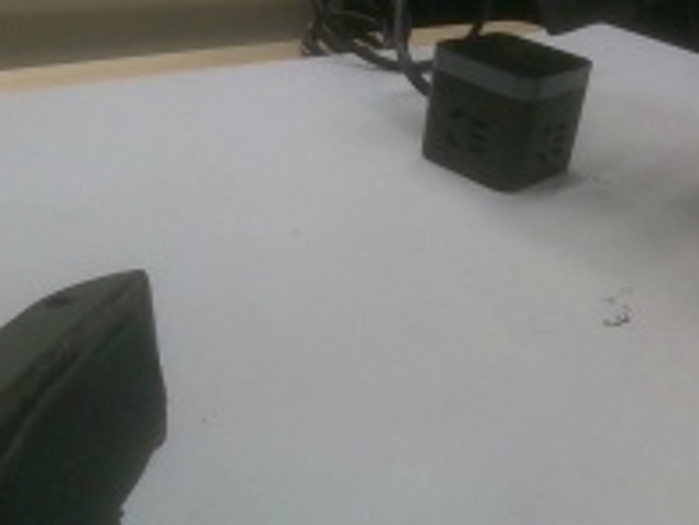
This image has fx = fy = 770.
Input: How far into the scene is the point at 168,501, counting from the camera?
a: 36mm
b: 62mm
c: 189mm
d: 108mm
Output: c
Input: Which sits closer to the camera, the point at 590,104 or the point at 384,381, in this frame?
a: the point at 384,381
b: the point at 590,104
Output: a
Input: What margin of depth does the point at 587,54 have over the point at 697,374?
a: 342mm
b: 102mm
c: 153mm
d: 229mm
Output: a
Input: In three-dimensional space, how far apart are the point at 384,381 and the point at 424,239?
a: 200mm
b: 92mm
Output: b
